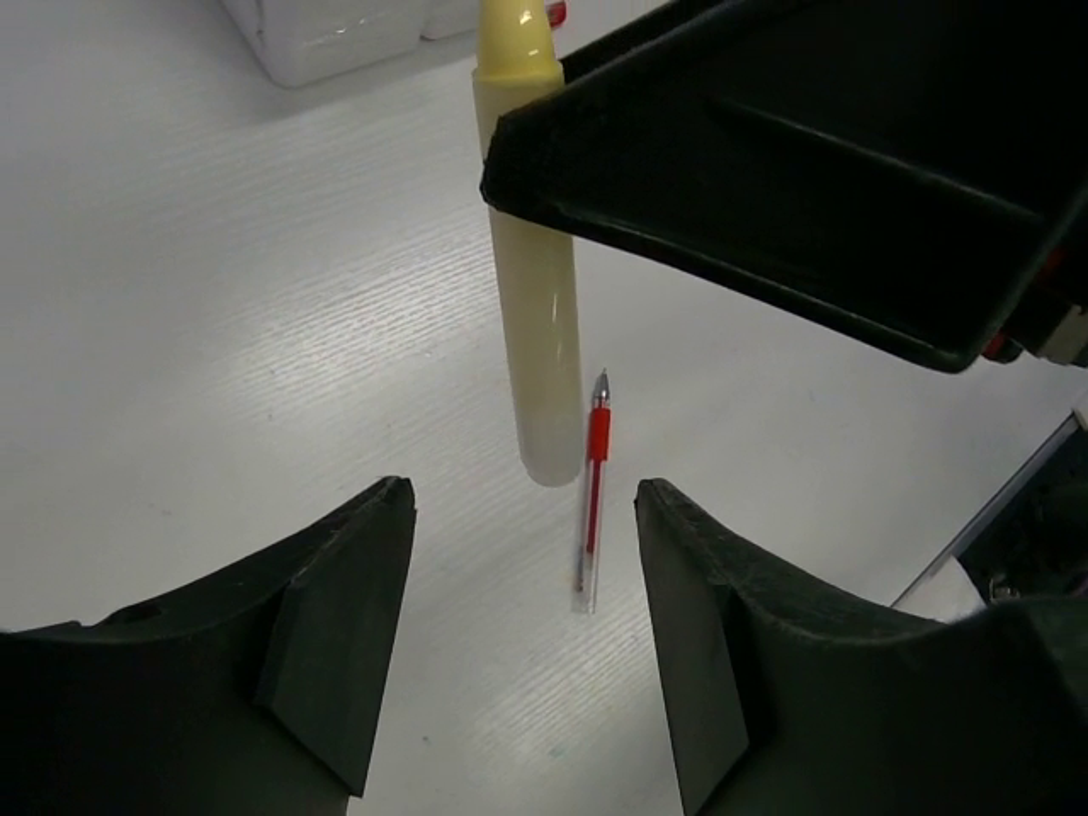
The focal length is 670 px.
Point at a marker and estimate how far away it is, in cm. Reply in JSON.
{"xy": [602, 395], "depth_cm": 38.0}
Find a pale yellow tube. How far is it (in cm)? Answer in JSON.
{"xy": [519, 68], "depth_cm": 9.8}
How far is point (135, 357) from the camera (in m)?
0.296
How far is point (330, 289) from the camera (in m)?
0.337
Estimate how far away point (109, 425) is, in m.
0.287
